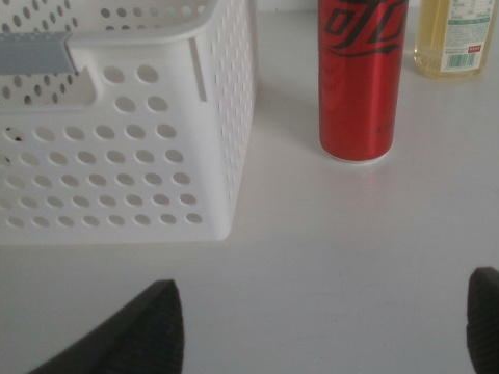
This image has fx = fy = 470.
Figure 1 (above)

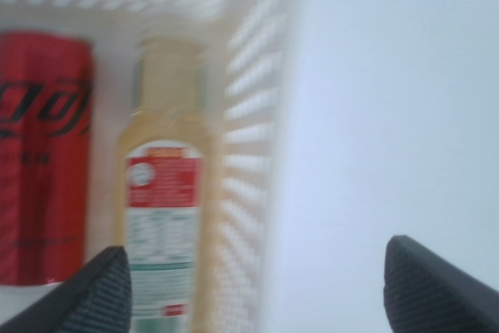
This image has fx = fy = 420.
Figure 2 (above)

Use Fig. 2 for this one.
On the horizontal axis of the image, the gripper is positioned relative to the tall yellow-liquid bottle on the right.
